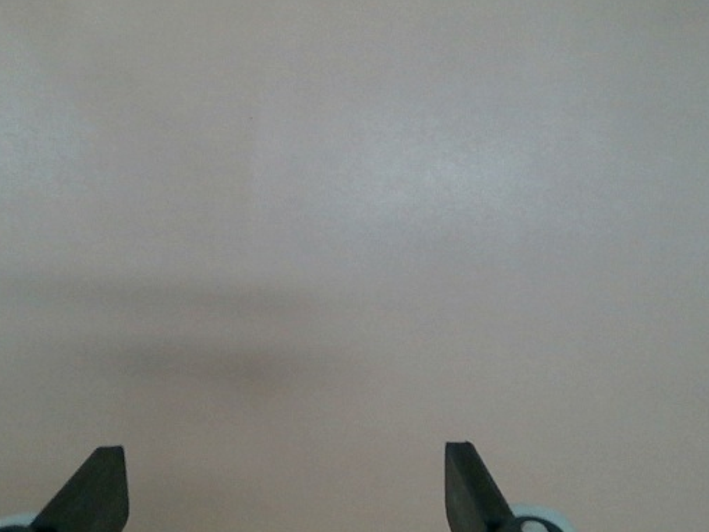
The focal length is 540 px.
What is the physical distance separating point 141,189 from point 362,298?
28.6 centimetres

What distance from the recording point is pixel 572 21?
0.605m

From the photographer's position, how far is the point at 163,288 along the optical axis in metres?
0.624

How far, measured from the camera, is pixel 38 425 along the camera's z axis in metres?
0.634

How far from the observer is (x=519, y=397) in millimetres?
639

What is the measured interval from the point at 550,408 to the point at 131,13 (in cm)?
66.4

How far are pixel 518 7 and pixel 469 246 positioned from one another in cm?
27.1

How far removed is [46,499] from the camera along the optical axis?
0.642 metres

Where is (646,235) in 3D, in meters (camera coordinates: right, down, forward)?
(0.329, -0.035, 0.625)

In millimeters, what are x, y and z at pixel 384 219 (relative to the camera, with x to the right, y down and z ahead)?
(34, -53, 621)

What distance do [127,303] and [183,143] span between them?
0.200m

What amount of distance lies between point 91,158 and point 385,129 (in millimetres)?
344

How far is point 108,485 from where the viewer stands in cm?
13.5

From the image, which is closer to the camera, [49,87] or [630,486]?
[49,87]

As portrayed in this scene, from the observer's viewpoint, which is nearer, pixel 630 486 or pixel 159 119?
pixel 159 119

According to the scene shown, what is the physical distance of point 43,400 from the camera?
63.2 cm

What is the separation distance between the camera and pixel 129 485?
25.26 inches

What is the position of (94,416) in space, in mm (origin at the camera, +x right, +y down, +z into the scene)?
(-314, 182, 634)

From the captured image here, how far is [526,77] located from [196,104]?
0.375 m

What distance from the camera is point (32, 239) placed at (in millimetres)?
617
